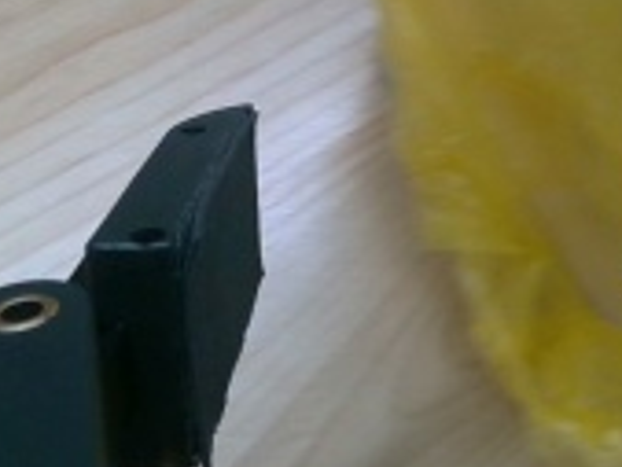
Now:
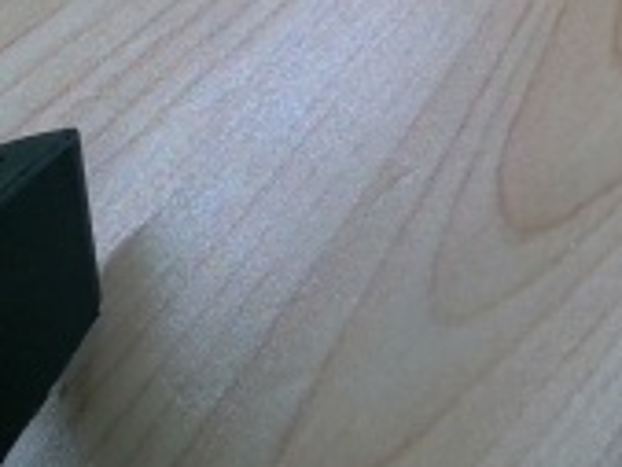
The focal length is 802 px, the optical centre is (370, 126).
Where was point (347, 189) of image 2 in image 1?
[350, 321]
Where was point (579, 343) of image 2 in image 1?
[483, 442]
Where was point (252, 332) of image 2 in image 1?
[279, 405]
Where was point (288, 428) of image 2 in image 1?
out of view
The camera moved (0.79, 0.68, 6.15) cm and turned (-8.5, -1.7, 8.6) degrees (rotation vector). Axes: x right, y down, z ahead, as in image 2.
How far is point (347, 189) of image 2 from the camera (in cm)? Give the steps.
Same point in image 1: (350, 321)
Lens distortion: small
With the camera's turn undone = (350, 321) rotated by (8.5, 1.7, -8.6) degrees = (394, 198)
Parallax in x = 394 − 347 = 47 px
Pixels from centre = 394 − 370 = 24 px
Depth = (focal length × move right − pixels from centre × move ahead) / parallax = (802 × 0.79 − 24 × 6.15) / 47 = (633.58 − 147.6) / 47 = 485.98 / 47 = 10.3 cm
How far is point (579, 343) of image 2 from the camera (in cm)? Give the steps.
Same point in image 1: (483, 442)
Lens distortion: small
With the camera's turn undone = (483, 442) rotated by (8.5, 1.7, -8.6) degrees = (537, 292)
Parallax in y = 292 − 343 = -51 px
Pixels from centre = 292 − 126 = 166 px
Depth = (focal length × move down − pixels from centre × move ahead) / parallax = (802 × 0.68 − 166 × 6.15) / (-51) = (545.36 − 1020.9) / (-51) = -475.54 / (-51) = 9.3 cm
